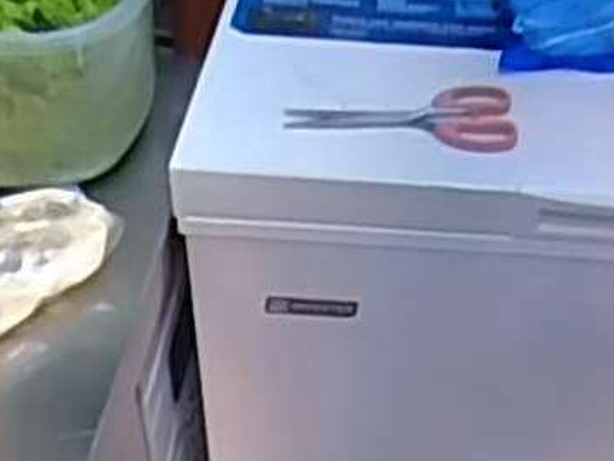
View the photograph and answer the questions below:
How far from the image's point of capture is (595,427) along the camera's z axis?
1.053 m

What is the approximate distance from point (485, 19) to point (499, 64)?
0.275 ft

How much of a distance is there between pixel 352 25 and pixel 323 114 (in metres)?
0.142

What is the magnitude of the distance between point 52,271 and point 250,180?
6.32 inches

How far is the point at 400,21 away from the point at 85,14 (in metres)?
0.305

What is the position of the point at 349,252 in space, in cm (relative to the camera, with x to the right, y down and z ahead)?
(3.4, 1.8, 92.0)

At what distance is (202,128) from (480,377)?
32.2cm

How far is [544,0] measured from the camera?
1006 mm

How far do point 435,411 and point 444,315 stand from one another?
141mm

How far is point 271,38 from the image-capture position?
103.1 centimetres

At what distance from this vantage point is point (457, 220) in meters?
0.890

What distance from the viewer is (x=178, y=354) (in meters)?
1.106

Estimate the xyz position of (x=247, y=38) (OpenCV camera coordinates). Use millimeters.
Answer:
(-49, -162, 1022)

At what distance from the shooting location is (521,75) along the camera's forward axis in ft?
3.171

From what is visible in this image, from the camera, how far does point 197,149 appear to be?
35.38 inches

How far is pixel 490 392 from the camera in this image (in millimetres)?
1030

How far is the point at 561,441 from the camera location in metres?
1.078

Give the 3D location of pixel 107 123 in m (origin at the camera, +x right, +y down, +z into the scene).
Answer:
(-0.150, -0.080, 0.924)
